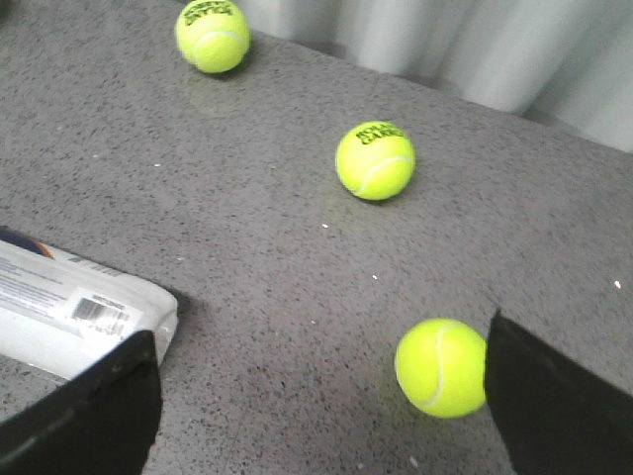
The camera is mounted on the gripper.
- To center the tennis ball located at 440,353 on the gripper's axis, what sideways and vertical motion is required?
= Right: 79 mm; down: 119 mm
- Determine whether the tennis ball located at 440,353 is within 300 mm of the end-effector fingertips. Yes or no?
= Yes
